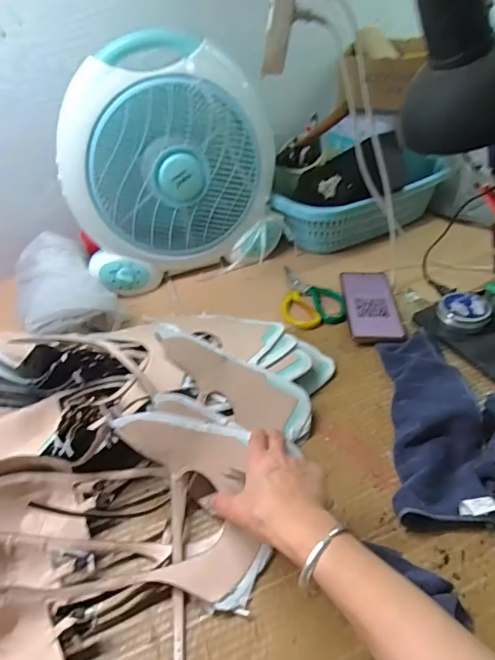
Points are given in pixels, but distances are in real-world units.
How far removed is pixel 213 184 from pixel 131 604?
0.597 meters

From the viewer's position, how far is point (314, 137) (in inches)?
32.90

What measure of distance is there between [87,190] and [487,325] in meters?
0.623

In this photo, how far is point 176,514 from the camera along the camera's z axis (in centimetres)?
47.5

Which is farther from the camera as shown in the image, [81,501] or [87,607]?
[81,501]

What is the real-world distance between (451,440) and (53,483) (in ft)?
1.393

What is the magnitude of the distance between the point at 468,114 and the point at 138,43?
0.499 metres

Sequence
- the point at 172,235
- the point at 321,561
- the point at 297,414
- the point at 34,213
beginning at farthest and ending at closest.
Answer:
the point at 34,213
the point at 172,235
the point at 297,414
the point at 321,561

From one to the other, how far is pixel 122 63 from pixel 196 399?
530mm

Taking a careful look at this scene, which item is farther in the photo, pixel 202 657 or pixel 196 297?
pixel 196 297

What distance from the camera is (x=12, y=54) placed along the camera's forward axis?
0.754 metres

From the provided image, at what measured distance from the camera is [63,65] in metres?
0.773

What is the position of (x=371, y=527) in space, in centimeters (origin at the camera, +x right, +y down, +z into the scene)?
(12.3, 19.6, 47.4)

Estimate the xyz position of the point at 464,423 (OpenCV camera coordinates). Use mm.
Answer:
(234, 101, 513)

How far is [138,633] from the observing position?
0.418 metres

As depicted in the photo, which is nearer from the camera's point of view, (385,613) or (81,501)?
(385,613)

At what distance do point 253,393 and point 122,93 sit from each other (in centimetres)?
46.5

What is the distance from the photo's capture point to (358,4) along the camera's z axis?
0.940 meters

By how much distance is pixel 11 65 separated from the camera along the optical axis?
76.0 centimetres

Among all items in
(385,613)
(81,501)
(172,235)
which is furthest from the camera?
(172,235)

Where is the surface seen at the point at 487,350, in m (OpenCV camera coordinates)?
(0.326, 0.029, 0.647)

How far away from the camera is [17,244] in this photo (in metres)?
0.938

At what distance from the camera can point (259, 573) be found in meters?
0.445
